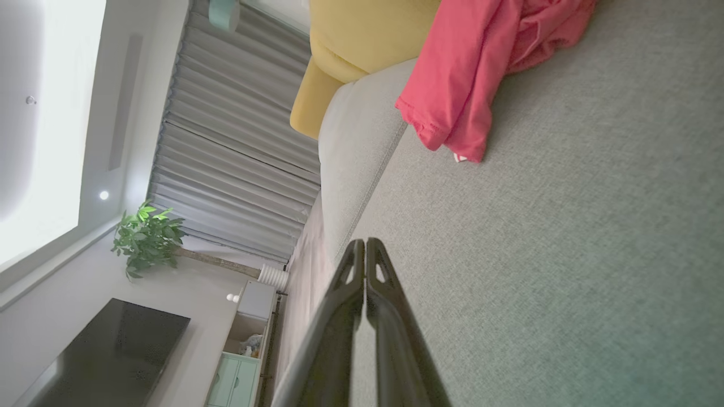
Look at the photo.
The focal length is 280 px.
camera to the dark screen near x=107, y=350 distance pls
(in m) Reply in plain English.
The dark screen near x=107, y=350 sits 2.09 metres from the camera.
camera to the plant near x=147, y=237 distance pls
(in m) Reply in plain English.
The plant near x=147, y=237 sits 2.83 metres from the camera.
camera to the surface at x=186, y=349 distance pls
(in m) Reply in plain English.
The surface at x=186, y=349 sits 2.49 metres from the camera.
